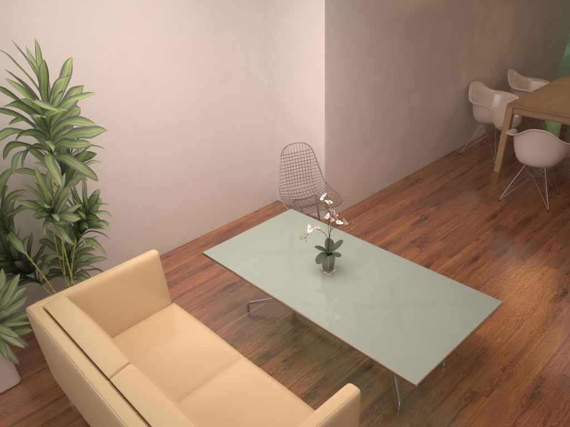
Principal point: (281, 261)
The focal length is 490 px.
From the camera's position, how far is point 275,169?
5369mm

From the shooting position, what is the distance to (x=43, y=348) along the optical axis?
115 inches

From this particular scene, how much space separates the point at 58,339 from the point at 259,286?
127 centimetres

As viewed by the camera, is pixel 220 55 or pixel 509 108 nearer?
pixel 220 55

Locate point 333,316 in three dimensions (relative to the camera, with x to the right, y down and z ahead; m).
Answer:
(0.31, 0.34, 2.99)

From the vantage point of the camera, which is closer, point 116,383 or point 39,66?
point 116,383

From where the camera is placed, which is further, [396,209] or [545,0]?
[545,0]

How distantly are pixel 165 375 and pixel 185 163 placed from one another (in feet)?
7.51

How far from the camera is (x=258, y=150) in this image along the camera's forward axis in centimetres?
508

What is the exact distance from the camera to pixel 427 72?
5.41 meters

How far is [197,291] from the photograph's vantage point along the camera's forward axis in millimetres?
4204

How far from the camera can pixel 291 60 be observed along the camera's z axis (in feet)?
14.9

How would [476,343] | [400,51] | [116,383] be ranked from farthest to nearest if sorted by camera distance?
[400,51], [476,343], [116,383]

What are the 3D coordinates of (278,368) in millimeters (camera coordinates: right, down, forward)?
(-20, 749, 3413)

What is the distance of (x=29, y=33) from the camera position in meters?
3.27

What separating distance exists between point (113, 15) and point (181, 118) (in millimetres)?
963

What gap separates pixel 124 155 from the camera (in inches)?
160

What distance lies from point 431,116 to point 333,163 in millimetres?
1743

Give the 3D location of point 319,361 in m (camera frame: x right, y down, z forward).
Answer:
(0.27, 0.70, 3.46)

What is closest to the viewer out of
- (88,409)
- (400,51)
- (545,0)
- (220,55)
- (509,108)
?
(88,409)

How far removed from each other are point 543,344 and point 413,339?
1322 mm

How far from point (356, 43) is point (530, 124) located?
162 inches

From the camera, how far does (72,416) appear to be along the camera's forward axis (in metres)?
3.15
